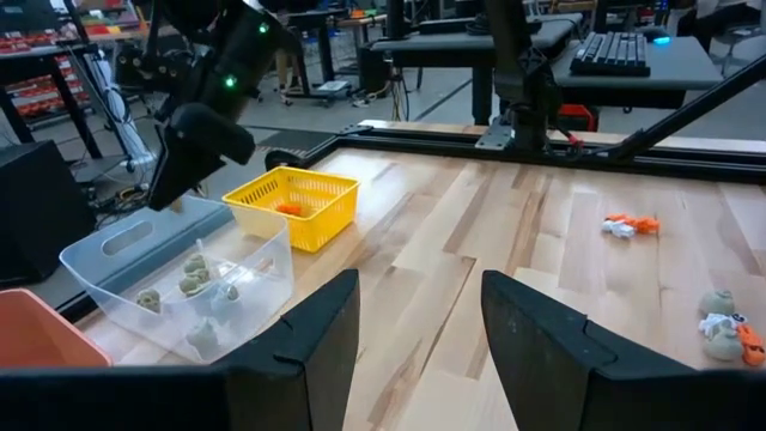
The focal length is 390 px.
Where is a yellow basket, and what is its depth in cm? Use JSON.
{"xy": [320, 190], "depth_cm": 55.2}
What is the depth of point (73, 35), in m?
2.85
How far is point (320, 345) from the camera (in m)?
0.07
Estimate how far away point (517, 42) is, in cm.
54.4
